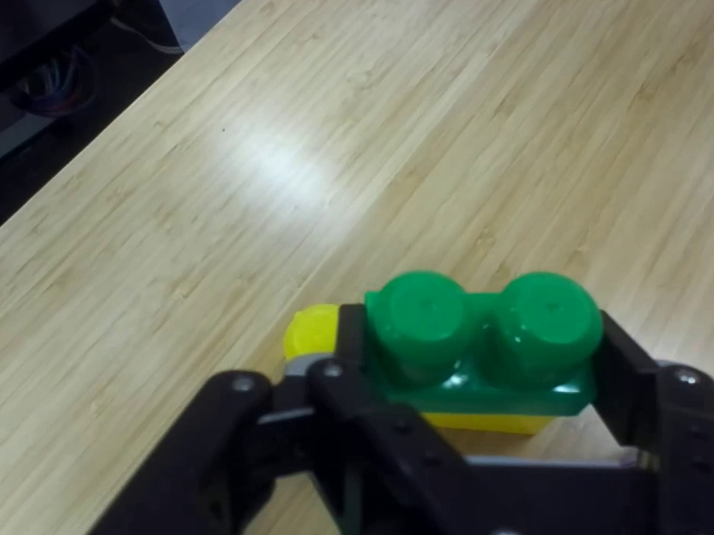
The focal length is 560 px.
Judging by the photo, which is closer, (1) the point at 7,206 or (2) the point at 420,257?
(2) the point at 420,257

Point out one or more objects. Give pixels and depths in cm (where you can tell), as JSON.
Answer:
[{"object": "green block", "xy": [427, 312], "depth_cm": 13.4}, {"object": "yellow block", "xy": [312, 331]}]

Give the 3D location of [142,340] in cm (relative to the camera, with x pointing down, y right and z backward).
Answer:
(3.3, -9.6, -25.2)

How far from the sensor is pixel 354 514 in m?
0.103

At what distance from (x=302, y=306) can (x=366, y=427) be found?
158 millimetres

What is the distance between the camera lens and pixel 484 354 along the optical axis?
0.144 m

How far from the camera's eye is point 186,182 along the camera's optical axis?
287 millimetres

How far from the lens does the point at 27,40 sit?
0.327 metres

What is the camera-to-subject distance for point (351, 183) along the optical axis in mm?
276

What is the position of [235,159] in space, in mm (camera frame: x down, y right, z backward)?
(-56, -63, -290)

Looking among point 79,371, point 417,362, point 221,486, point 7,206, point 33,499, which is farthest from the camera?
point 7,206

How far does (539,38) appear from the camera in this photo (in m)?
0.305

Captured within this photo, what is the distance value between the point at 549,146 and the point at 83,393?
9.63 inches

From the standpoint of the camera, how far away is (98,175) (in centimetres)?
29.5

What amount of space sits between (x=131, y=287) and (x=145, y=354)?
35mm

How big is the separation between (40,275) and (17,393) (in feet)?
0.188

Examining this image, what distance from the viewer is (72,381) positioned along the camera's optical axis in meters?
0.247

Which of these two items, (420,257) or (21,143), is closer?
(420,257)
